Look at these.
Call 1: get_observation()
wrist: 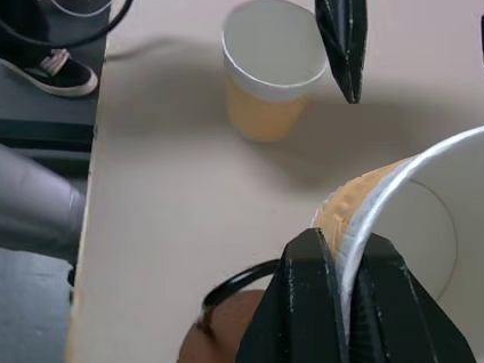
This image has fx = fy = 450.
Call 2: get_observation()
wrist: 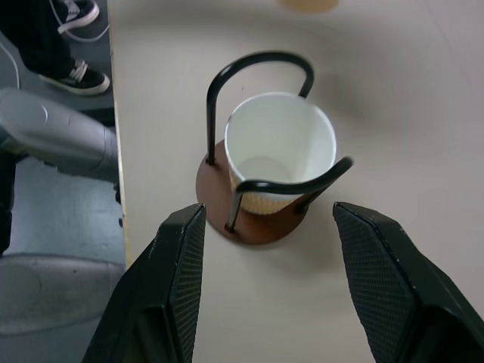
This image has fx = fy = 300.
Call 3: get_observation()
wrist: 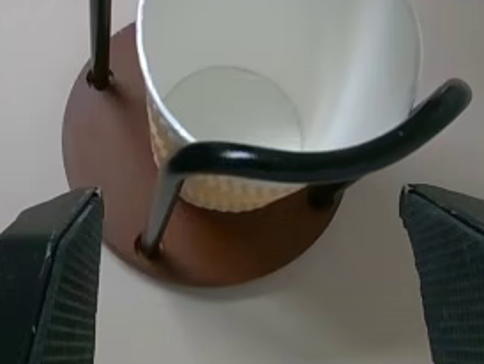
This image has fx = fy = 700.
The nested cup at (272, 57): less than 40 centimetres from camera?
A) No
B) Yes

B

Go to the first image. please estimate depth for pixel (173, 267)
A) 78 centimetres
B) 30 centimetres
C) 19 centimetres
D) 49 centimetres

B

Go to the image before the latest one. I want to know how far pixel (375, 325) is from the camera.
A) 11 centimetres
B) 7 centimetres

B

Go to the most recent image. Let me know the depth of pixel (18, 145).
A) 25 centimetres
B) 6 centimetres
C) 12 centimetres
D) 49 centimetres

A

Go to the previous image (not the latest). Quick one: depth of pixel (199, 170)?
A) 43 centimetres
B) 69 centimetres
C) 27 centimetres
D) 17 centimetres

C

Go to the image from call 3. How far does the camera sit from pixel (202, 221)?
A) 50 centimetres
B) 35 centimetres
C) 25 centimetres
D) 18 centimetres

C

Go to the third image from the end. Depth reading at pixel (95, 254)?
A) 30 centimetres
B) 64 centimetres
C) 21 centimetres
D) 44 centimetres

A

